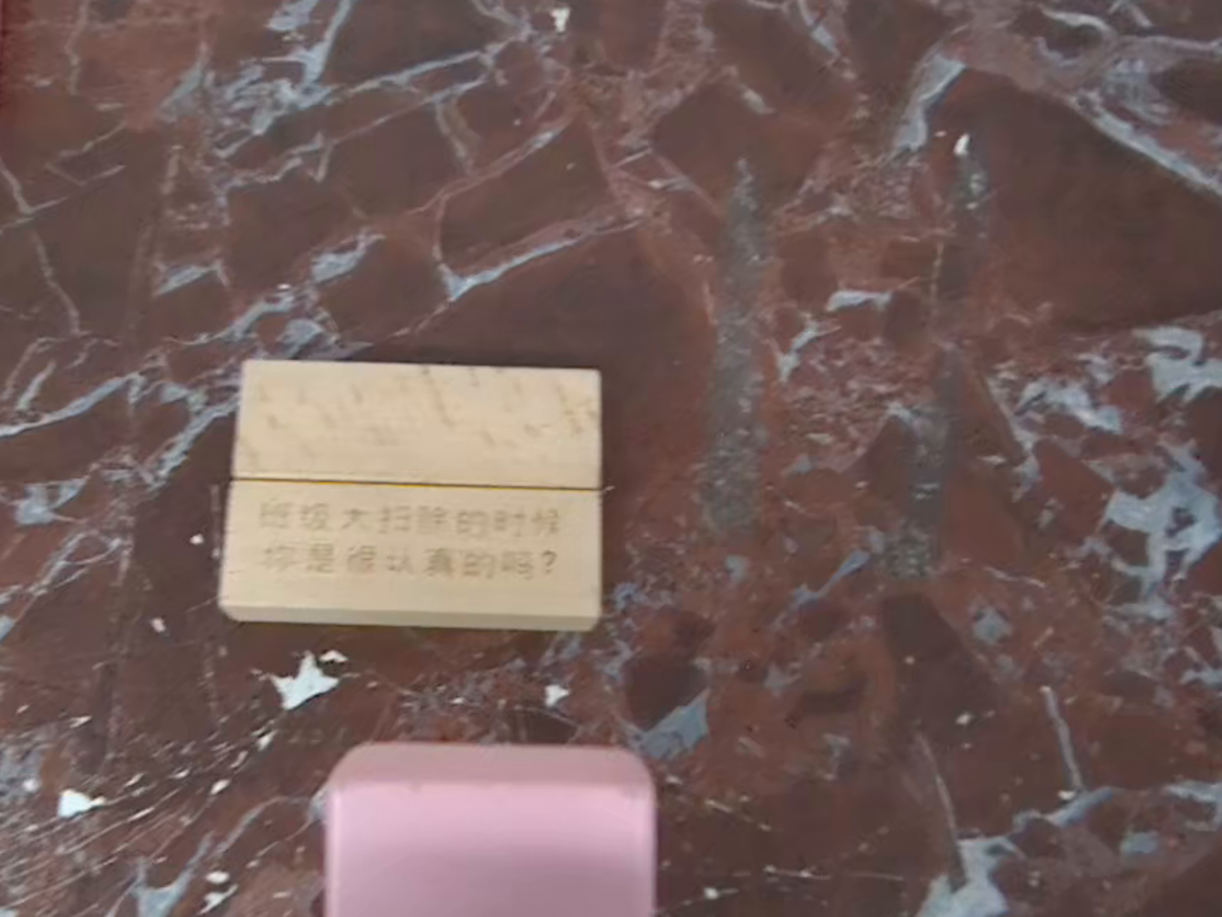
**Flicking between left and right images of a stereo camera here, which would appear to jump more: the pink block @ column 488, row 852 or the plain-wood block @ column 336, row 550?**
the pink block

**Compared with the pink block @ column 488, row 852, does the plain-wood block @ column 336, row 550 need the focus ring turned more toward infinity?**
yes

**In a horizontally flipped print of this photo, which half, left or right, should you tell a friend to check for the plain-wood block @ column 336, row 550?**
right

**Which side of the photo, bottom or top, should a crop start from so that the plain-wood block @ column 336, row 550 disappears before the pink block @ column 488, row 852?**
top

